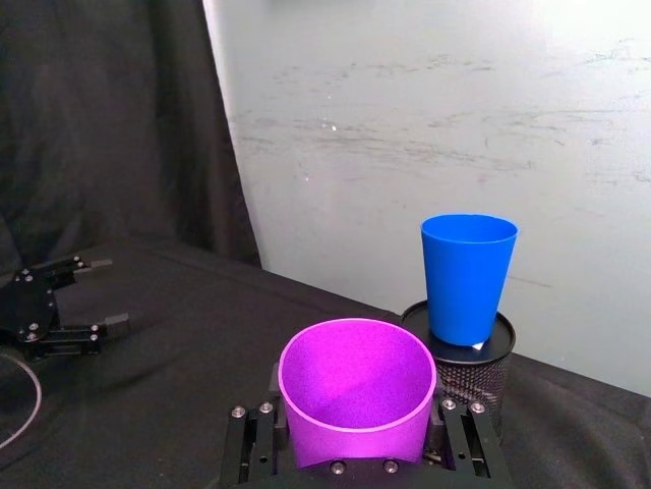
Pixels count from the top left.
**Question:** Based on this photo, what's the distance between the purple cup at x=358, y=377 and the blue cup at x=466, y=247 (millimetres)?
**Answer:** approx. 120 millimetres

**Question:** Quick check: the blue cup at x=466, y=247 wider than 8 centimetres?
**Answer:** no

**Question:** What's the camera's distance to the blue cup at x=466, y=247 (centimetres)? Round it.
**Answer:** approx. 25 centimetres

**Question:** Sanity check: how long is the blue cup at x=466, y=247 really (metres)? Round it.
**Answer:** approx. 0.10 metres

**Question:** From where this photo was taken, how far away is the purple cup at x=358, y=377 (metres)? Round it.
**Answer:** approx. 0.17 metres

